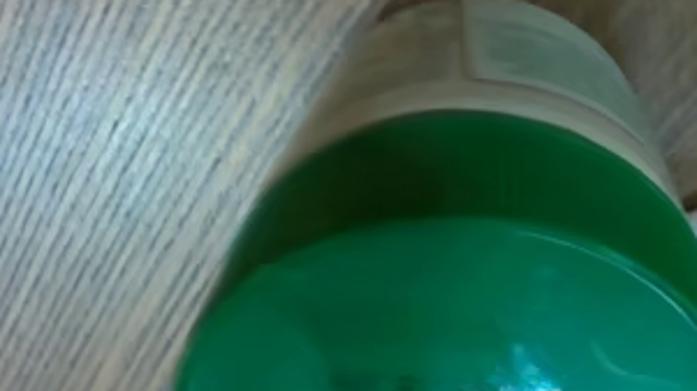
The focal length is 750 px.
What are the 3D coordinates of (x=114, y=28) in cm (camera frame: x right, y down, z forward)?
(-4.5, -3.3, 15.9)

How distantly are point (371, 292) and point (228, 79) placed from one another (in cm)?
9.3

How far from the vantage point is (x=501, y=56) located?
0.362 ft

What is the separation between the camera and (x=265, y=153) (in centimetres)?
16.7

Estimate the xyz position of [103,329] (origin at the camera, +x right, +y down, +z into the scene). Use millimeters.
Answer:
(-59, 33, 200)

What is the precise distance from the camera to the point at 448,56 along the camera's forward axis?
111 millimetres

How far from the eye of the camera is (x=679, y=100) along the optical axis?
143mm

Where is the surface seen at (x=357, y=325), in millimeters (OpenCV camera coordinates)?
(1, 13, 78)

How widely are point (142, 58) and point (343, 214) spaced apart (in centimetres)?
9.7

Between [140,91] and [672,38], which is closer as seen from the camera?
[672,38]

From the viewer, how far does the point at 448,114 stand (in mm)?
92

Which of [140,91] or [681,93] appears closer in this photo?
[681,93]

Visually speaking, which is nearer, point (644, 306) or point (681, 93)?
point (644, 306)

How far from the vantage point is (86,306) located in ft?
0.647

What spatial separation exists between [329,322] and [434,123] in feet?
0.091

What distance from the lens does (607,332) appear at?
74 mm

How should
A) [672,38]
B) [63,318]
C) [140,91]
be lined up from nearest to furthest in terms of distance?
[672,38], [140,91], [63,318]

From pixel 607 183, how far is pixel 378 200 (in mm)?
27

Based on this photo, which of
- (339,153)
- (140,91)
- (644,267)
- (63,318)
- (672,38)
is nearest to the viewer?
(644,267)

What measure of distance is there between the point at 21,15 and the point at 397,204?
4.52 inches

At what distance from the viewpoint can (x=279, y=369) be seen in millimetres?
82

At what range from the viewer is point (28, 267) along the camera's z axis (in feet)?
0.638

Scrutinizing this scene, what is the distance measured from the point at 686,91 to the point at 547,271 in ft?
0.290
